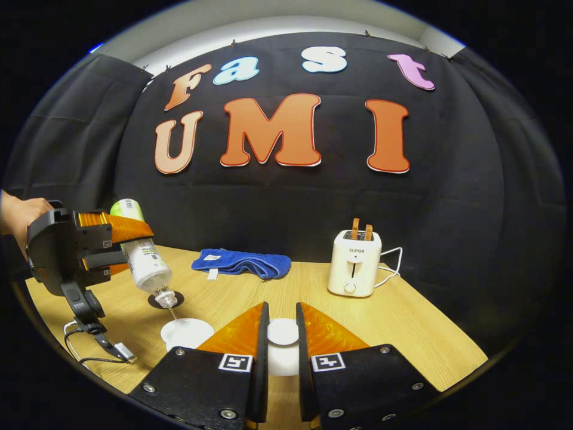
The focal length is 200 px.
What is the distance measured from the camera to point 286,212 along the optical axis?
65.0cm

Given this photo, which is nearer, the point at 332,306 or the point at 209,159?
the point at 332,306

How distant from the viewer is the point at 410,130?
473mm

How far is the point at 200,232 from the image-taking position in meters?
0.732

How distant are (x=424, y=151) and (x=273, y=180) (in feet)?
1.757

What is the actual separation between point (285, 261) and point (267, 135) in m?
0.505

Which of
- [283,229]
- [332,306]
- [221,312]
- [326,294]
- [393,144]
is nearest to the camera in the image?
[221,312]

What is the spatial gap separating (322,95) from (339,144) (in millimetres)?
226

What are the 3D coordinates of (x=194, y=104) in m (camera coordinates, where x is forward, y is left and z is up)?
(0.650, 0.410, 0.571)

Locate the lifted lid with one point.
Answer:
(283, 331)

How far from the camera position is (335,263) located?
44.1 centimetres

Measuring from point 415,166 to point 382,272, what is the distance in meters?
0.408

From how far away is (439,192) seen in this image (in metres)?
0.482

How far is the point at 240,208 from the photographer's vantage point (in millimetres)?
682

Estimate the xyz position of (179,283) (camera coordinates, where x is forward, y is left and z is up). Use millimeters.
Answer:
(463, 312, -227)

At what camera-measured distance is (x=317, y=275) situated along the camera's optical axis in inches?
22.89

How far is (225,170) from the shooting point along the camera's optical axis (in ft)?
2.179
